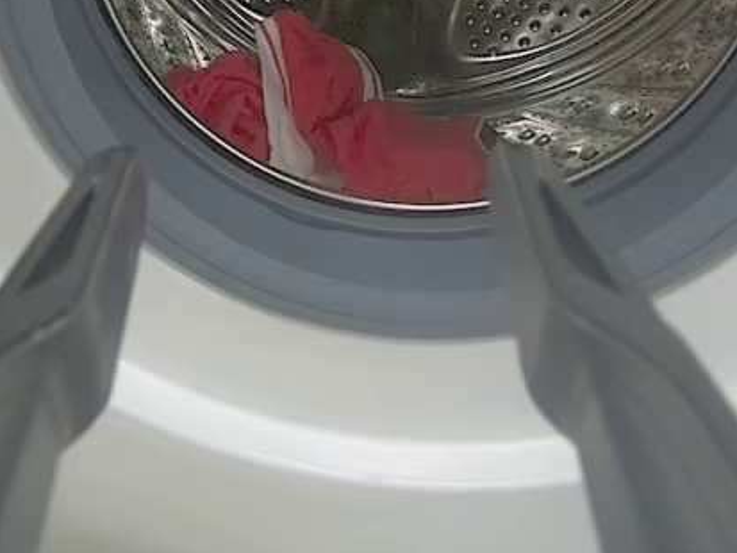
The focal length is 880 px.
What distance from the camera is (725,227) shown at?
363mm

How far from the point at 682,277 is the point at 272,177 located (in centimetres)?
21.3

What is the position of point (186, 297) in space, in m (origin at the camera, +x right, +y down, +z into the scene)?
(-0.086, 0.009, 0.417)

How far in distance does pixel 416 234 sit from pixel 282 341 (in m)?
0.09

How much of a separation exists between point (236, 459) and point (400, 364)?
0.10m

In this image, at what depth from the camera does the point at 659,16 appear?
71.4 centimetres

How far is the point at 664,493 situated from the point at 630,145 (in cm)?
36.8

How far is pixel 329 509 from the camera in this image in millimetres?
476

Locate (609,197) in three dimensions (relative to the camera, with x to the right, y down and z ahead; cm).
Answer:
(11.1, -3.7, 41.0)

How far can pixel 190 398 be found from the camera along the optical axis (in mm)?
452

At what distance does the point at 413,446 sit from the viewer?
0.46m

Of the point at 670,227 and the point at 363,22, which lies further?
the point at 363,22

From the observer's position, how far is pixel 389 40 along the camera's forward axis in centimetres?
76.7

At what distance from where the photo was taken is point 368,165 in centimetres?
58.5

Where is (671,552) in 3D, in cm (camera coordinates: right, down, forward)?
(2.1, 1.9, 6.5)

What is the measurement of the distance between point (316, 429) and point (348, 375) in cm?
3.9

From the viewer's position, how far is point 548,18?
75.5cm

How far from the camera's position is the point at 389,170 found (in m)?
0.58

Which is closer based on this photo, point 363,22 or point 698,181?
point 698,181
